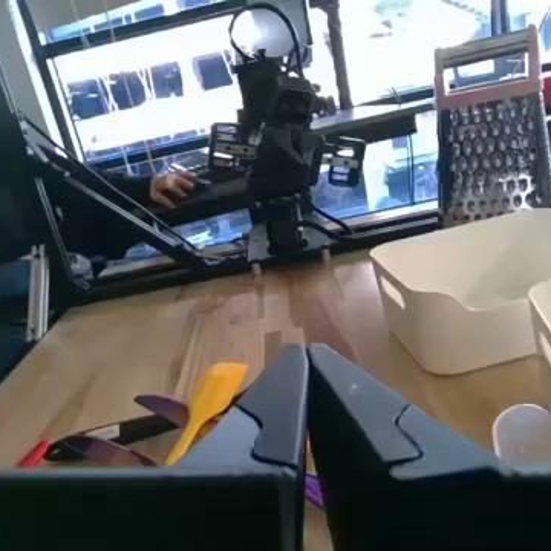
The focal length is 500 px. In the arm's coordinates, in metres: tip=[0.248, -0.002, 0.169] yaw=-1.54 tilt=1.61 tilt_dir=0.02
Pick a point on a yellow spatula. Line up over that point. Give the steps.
Yellow spatula: at (208, 397)
Going straight down, the gripper lands: below the picture
Offset right in the picture ≈ -0.089 m
Offset up in the picture ≈ 0.255 m
Picture right, in the arm's axes = (cos(yaw), sin(yaw)) = (cos(-1.54), sin(-1.54)) = (0.031, -1.000)
Picture up, in the arm's axes = (-sin(yaw), cos(yaw)) = (1.000, 0.031)
Move = offset right × picture right + offset up × picture up = -0.089 × (0.031, -1.000) + 0.255 × (1.000, 0.031) = (0.252, 0.097) m
New position = tip + move = (0.248, -0.002) + (0.252, 0.097) = (0.500, 0.095) m
Distance to move = √(0.252² + 0.097²) = 0.270 m
Lined up before the move (within 0.02 m)? 0.270 ≥ 0.02, so no
